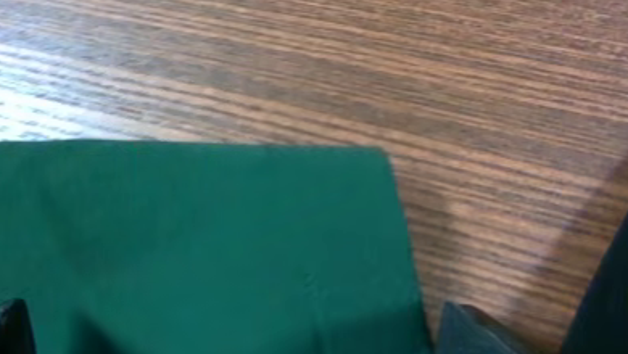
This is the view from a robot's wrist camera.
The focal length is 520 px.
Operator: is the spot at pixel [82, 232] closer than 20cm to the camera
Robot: Yes
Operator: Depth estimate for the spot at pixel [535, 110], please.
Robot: Approx. 12.0cm
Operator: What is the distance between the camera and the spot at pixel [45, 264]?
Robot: Approx. 11.5cm
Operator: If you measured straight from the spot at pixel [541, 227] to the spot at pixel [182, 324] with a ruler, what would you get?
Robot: Approx. 7.7cm
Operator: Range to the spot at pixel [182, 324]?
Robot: Approx. 11.1cm
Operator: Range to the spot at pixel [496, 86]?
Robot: Approx. 12.2cm
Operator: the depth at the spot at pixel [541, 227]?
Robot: Approx. 11.5cm
